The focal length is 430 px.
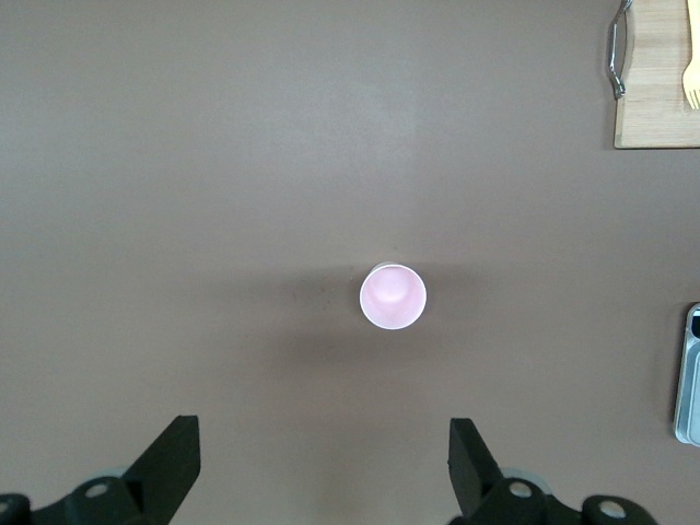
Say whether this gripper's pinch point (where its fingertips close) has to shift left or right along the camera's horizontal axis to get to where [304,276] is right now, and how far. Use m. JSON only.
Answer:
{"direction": "left", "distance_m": 0.055}

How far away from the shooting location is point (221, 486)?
2.088 ft

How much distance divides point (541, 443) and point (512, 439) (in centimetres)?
4.5

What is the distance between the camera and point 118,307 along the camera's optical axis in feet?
1.889

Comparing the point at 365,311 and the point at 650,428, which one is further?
the point at 650,428

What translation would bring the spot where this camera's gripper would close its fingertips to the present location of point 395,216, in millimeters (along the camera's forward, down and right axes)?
(383, -128, 64)

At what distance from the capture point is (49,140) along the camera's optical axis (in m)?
0.529

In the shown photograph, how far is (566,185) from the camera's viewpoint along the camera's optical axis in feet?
1.765

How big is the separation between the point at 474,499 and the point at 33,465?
2.495 feet

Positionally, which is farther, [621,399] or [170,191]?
[621,399]

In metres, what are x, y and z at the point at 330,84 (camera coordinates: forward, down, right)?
(0.513, -0.222, -0.027)

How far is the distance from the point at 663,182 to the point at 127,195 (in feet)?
2.254

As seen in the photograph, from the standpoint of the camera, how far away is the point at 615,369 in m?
0.591

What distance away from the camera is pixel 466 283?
56.7 cm

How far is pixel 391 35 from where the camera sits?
0.501m

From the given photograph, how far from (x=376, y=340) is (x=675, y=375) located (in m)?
0.426

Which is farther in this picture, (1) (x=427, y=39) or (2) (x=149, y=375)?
(2) (x=149, y=375)

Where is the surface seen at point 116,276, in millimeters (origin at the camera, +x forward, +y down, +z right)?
(566, 12, -319)

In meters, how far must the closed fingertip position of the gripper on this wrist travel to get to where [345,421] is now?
0.475

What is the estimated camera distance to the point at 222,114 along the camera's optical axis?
521 millimetres

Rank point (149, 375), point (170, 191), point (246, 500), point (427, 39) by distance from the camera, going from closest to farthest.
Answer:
point (427, 39)
point (170, 191)
point (149, 375)
point (246, 500)

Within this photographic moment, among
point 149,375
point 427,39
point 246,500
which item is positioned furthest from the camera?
point 246,500

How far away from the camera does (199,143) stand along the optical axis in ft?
1.736

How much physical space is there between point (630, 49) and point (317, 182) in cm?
40.7

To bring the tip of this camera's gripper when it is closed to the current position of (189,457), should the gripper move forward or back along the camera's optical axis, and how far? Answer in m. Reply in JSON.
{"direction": "back", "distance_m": 0.022}

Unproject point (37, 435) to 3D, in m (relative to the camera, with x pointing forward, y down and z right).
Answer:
(0.619, 0.248, -0.465)

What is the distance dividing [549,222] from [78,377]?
2.241 feet
